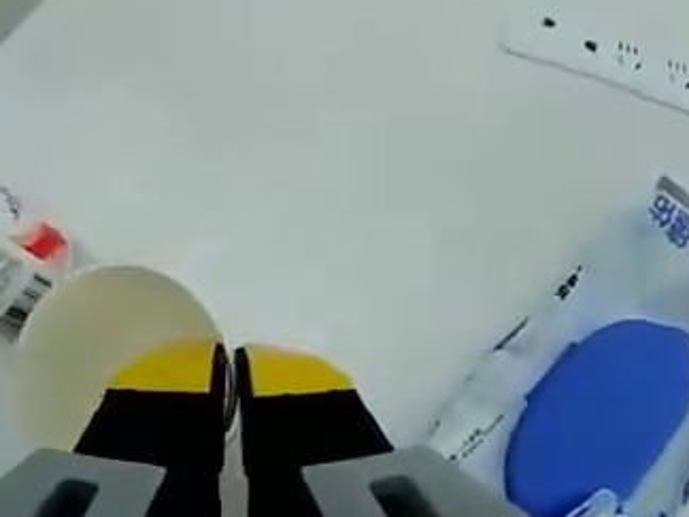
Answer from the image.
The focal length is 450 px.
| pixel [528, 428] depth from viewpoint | 15.9 cm |
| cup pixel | [98, 341] |
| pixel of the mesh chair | no mesh chair in view |
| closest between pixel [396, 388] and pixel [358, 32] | pixel [396, 388] |
